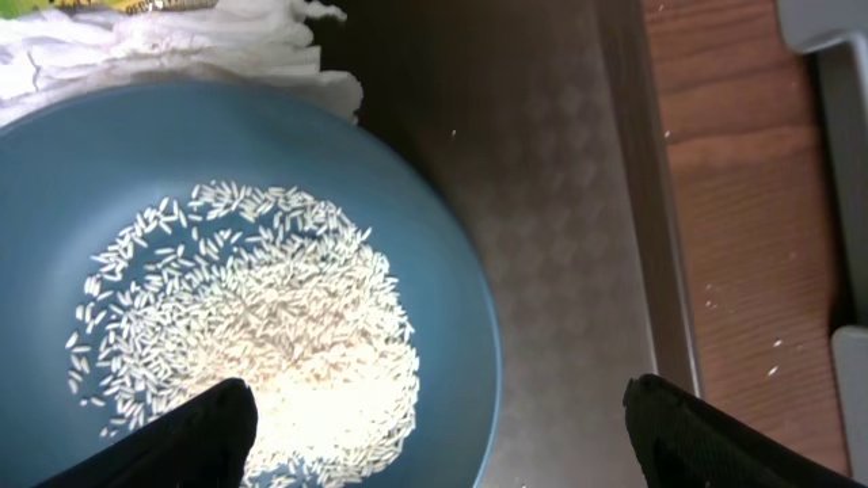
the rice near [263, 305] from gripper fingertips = 4.7 inches
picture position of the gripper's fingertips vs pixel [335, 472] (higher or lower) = Higher
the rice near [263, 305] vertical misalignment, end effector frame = Down: 1.4 inches
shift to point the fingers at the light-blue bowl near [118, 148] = Left: 4.6 inches, up: 1.3 inches
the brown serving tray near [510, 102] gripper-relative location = Right: 1.4 inches, up: 1.6 inches, forward: 5.7 inches
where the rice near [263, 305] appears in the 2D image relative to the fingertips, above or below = Above
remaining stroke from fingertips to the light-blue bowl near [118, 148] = 3.5 inches
